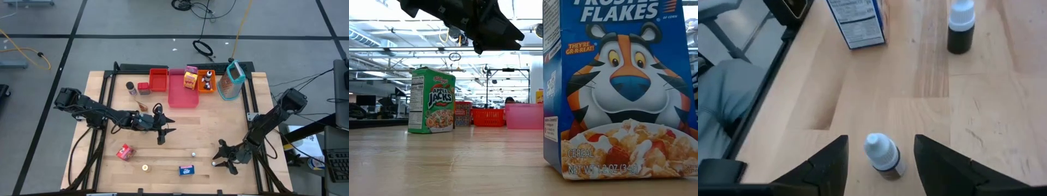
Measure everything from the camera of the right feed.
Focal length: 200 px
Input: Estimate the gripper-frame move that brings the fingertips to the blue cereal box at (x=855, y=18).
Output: Left 1.7 centimeters, then up 6.8 centimeters, then forward 9.9 centimeters.
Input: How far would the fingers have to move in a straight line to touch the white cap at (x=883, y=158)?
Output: Around 0.9 centimeters.
